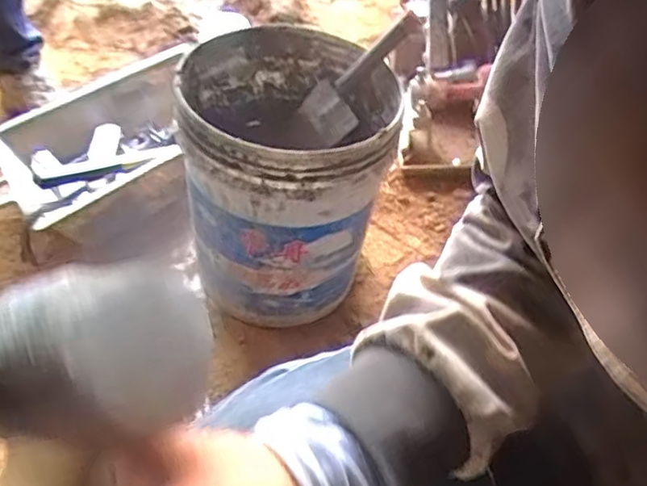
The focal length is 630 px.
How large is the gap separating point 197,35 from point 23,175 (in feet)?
3.407

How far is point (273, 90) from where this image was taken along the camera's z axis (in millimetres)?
982

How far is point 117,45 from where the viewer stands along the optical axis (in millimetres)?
1885

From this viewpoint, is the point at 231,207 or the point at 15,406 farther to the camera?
the point at 231,207

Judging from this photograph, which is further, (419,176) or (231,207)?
(419,176)

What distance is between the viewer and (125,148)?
3.893 ft

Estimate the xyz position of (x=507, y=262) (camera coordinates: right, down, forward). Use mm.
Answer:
(97, 10, 331)

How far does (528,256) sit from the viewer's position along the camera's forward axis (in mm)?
330

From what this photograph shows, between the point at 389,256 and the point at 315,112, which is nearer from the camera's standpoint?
the point at 315,112

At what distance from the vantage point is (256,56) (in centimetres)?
95.7

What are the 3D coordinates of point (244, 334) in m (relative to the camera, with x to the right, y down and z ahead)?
(-0.120, 0.138, 0.946)

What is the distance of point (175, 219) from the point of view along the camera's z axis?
1.193m

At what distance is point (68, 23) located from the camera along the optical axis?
6.405ft

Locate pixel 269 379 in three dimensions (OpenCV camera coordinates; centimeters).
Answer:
(-3.9, 9.8, 44.9)

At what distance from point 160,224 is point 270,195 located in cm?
49.1

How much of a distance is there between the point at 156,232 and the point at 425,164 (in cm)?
58.9

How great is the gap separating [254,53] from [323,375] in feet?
2.106

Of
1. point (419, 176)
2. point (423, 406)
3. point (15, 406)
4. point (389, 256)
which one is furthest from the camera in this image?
point (419, 176)

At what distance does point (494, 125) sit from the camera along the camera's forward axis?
12.63 inches

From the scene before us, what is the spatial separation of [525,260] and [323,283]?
59.9 cm

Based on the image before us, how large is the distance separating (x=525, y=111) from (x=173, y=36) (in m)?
1.761

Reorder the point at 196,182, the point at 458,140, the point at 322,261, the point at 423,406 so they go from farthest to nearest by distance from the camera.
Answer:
1. the point at 458,140
2. the point at 322,261
3. the point at 196,182
4. the point at 423,406

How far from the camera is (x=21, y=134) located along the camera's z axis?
4.347 ft
